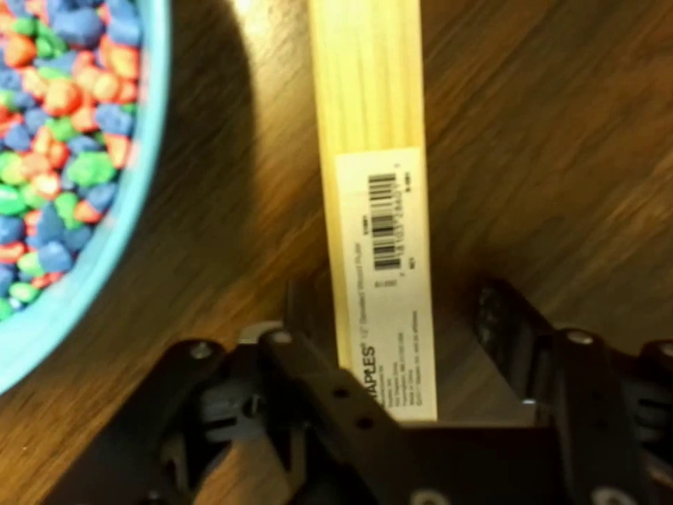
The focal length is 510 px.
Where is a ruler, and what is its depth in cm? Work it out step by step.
Position in the image: (377, 211)
Endpoints: (325, 212), (427, 208)
Size in the image = sqrt((427 - 325)^2 + (212 - 208)^2) = 102 px
True size: about 3.1 cm
Distance = focal length * true size / size in the image = 510 * 3.1 / 102 = 15.5 cm
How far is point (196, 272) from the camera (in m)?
0.167
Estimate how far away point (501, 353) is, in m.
0.149
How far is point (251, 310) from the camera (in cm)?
17.1
